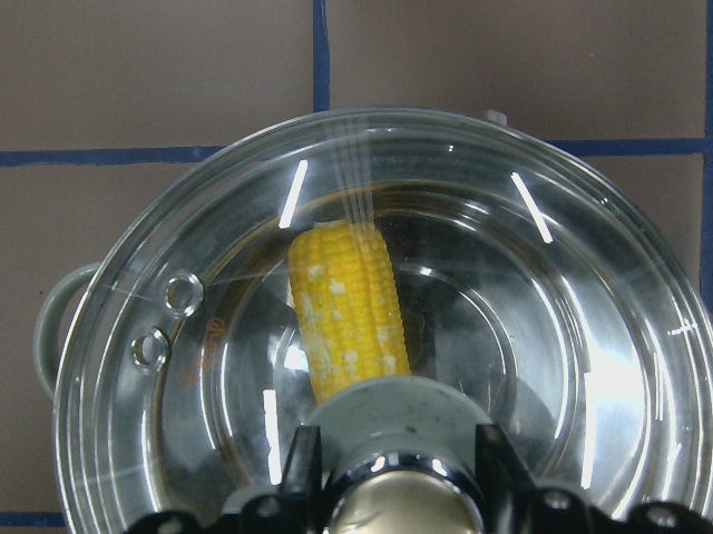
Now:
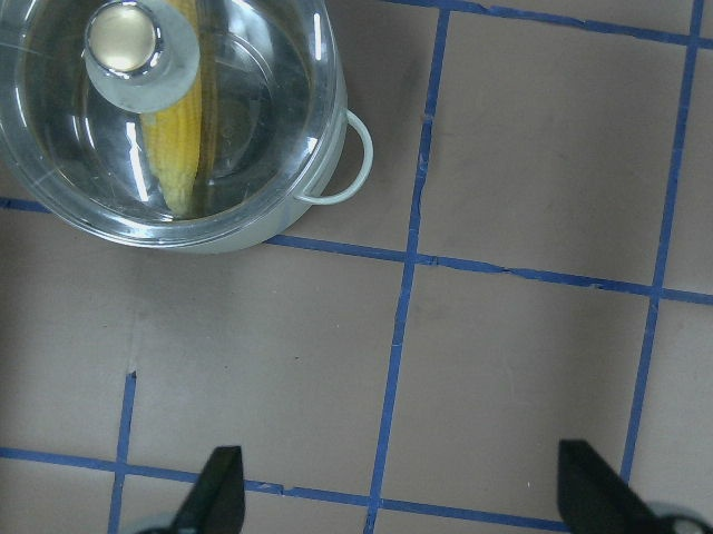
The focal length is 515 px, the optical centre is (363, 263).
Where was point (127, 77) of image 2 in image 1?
out of view
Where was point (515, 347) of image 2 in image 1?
out of view
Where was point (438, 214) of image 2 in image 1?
out of view
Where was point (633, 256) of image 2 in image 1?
out of view
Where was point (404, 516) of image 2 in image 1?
out of view
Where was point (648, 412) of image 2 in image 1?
out of view
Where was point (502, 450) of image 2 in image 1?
out of view
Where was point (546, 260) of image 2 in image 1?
out of view
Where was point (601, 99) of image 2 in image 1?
out of view
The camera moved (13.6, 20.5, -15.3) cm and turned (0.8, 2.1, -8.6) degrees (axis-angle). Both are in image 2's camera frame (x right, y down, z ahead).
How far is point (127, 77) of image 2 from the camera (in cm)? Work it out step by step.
In image 1: out of view, so can't triangulate
Depth by eye ≈ 29.0 cm
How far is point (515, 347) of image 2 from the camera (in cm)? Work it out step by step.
In image 1: out of view, so can't triangulate
Depth by eye ≈ 49.0 cm
